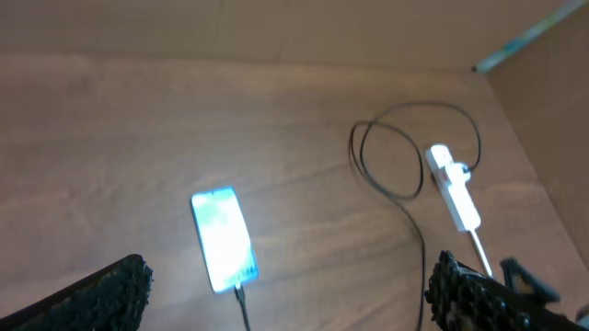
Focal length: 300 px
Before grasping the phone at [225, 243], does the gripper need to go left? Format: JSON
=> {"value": true}
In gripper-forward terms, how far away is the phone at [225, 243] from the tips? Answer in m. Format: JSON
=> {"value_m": 0.310}
